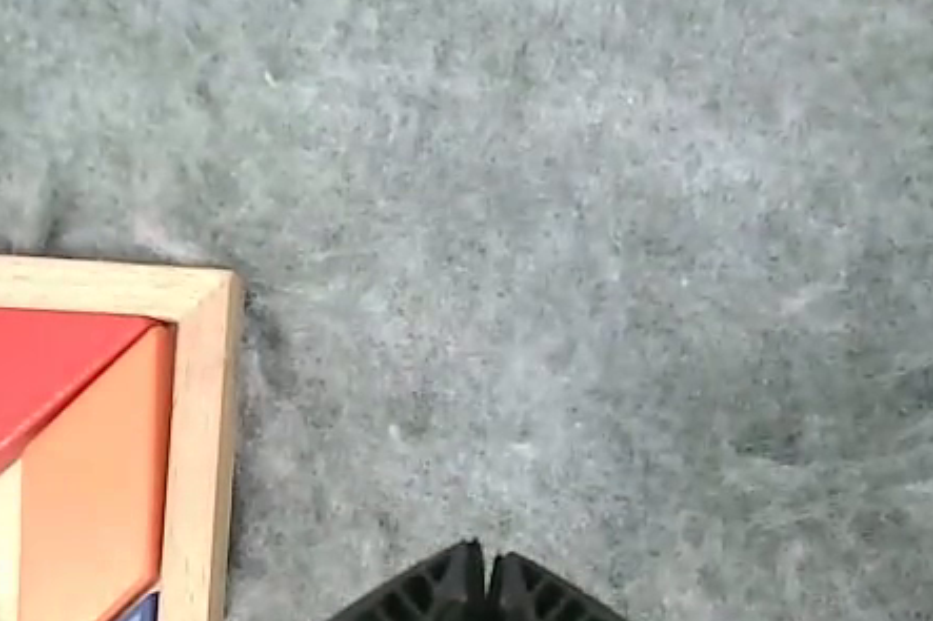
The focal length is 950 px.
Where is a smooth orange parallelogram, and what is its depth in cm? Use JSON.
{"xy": [93, 472], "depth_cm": 18.4}
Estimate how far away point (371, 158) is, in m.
0.196
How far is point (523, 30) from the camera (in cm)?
19.8
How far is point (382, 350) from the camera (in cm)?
19.5
